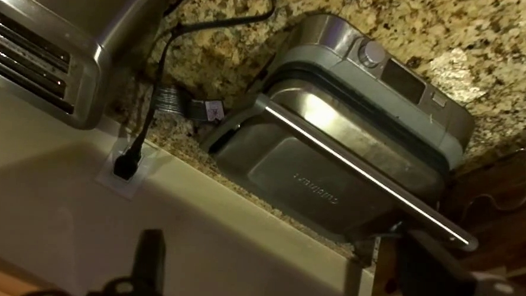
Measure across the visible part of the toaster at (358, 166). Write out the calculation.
True span ≈ 26.6 cm
Endpoints: (312, 228), (424, 80)
Span in pixels = √((424 − 312)² + (228 − 80)²) = 186 px
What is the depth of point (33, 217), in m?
0.636
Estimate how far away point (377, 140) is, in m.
0.558
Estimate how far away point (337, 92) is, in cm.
55.0
